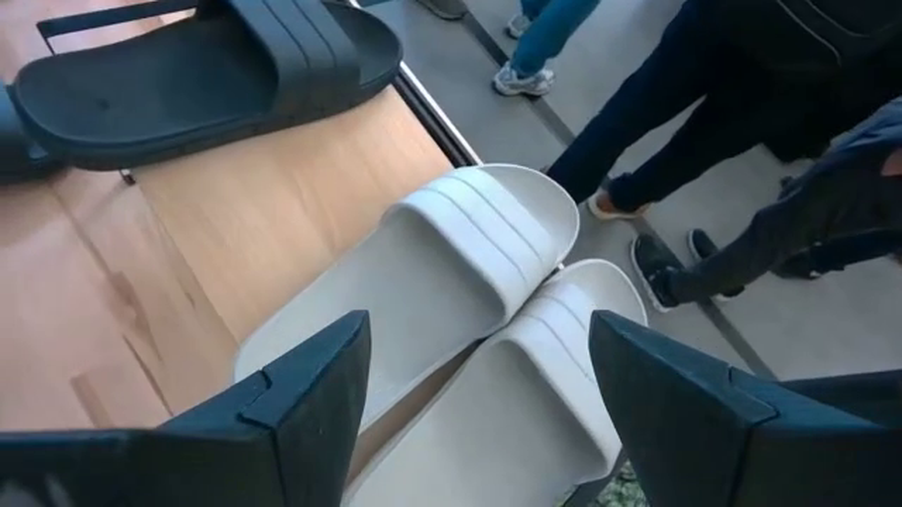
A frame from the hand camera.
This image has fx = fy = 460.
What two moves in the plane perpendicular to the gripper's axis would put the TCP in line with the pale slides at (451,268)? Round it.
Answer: Move the gripper 0.01 metres to the left and 0.05 metres down.
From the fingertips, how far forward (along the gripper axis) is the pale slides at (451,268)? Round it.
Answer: The pale slides at (451,268) are 0.17 metres ahead.
